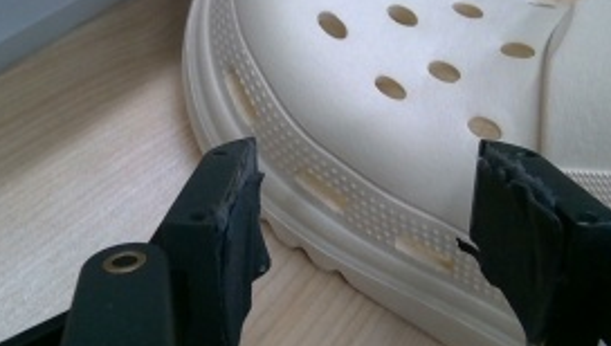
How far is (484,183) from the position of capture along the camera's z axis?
97 millimetres

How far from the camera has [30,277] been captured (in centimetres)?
14.9

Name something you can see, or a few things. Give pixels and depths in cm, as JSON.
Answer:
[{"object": "clog", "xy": [427, 79], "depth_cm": 13.7}]

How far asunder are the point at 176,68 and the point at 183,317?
0.431 ft

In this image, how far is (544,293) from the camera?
7.7 centimetres

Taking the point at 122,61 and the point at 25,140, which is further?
the point at 122,61

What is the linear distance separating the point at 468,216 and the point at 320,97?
0.053 meters

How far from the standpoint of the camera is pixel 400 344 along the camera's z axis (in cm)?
17.5

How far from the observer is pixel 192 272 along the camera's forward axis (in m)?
0.075

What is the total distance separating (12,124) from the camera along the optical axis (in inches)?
6.42

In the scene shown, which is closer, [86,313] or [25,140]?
[86,313]

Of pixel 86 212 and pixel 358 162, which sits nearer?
pixel 358 162

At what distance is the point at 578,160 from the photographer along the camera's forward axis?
0.378ft

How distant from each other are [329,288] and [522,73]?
0.315 feet

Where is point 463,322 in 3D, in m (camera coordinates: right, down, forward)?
(0.052, 0.049, 0.157)

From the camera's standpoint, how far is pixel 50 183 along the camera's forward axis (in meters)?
0.160

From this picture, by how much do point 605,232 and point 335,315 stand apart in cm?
11.5

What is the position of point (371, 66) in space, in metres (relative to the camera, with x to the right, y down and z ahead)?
(0.019, -0.030, 0.138)
